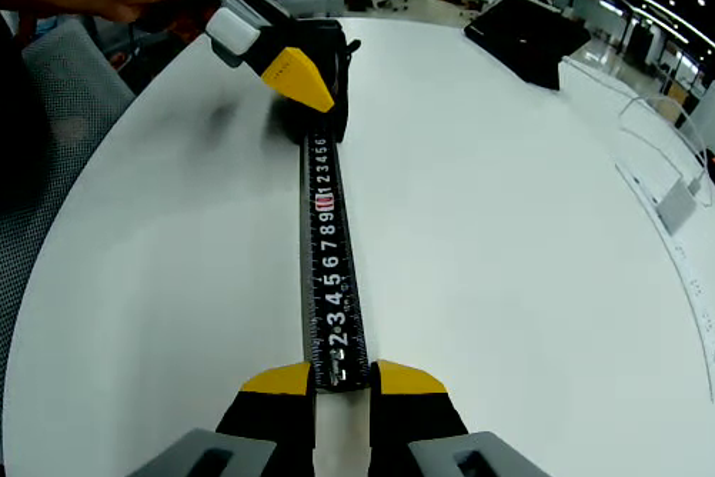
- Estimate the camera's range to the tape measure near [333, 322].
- about 12.0 centimetres
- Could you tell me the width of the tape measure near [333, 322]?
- about 2.5 centimetres
